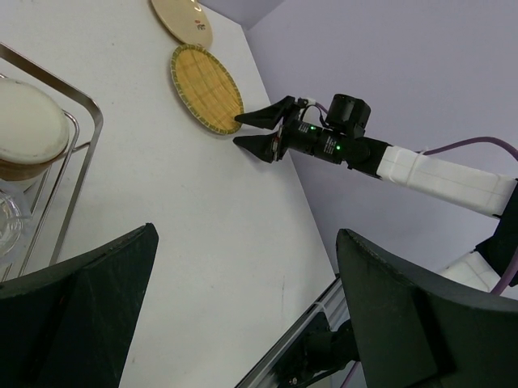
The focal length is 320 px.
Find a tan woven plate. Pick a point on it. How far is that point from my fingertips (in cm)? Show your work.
Where the fingertips would meet: pixel (245, 233), depth ≈ 14.9 cm
Tan woven plate: pixel (205, 86), depth ≈ 59.4 cm
Forward = object depth - fingertip depth = 59.4 - 14.9 = 44.5 cm
Right of the fingertips ≈ -9.2 cm
Down from the fingertips ≈ -22.3 cm
Straight-line distance = sqrt(forward^2 + right^2 + down^2) = sqrt(44.5^2 + (-9.2)^2 + (-22.3)^2) = 50.6 cm
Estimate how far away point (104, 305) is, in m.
0.100
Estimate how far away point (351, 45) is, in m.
0.734
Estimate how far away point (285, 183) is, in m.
0.740
